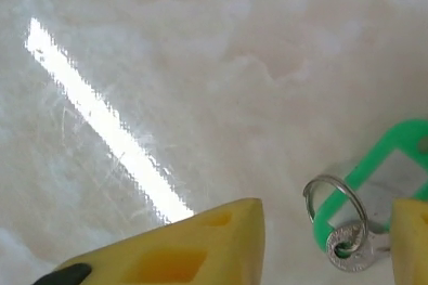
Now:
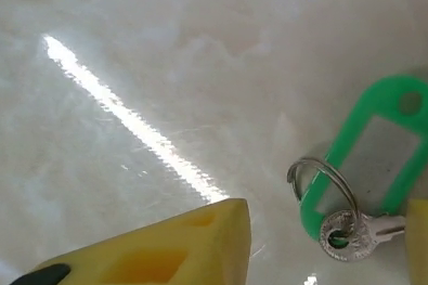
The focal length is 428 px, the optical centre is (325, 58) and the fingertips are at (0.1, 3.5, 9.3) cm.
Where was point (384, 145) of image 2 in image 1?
[398, 176]
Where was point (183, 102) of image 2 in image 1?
[219, 110]
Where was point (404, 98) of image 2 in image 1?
[423, 139]
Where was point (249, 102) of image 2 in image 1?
[281, 120]
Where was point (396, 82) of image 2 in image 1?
[418, 125]
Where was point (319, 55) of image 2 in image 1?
[351, 90]
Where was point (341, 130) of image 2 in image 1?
[364, 158]
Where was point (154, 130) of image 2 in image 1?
[186, 132]
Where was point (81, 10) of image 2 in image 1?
[138, 12]
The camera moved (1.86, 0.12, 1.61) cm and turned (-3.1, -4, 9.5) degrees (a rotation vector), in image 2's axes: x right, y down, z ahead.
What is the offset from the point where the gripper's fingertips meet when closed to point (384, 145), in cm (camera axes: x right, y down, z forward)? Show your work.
Match in image 1: (398, 176)
Lens distortion: small
Without the rotation = (398, 176) rotated by (3.1, 4, -9.5) degrees = (445, 137)
Shift in x = 445 - 384 = 61 px
Pixels from centre = 445 - 325 = 120 px
Depth = (focal length * move right - pixels from centre * move ahead) / shift = (428 * 1.86 - 120 * 1.61) / 61 = (796.08 - 193.2) / 61 = 602.88 / 61 = 9.9 cm
Right of the camera = (x - centre x) * depth / focal length = (384 - 325) * 9.9 / 428 = 1.4 cm
Down from the camera = (y - centre y) * depth / focal length = (145 - 58) * 9.9 / 428 = 2.0 cm
From the fingertips = (right, down, depth) - fingertips = (1.4, 2.0, 9.9) - (0.1, 3.5, 9.3) = (1.3, -1.5, 0.6) cm
If I closed now, would that point be between the fingertips? maybe
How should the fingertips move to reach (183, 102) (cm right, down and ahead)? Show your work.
Match in image 1: (219, 110)
Lens distortion: small
Without the rotation = (219, 110) rotated by (3.1, 4, -9.5) degrees = (259, 100)
Shift in x = 259 - 183 = 76 px
Pixels from centre = 259 - 325 = -66 px
Depth = (focal length * move right - pixels from centre * move ahead) / shift = (428 * 1.86 - (-66) * 1.61) / 76 = (796.08 - (-106.26)) / 76 = 902.34 / 76 = 11.9 cm
Right of the camera = (x - centre x) * depth / focal length = (183 - 325) * 11.9 / 428 = -3.9 cm
Down from the camera = (y - centre y) * depth / focal length = (102 - 58) * 11.9 / 428 = 1.2 cm
From the fingertips = (right, down, depth) - fingertips = (-3.9, 1.2, 11.9) - (0.1, 3.5, 9.3) = (-4.0, -2.3, 2.6) cm
If I closed now, would that point be between the fingertips? no
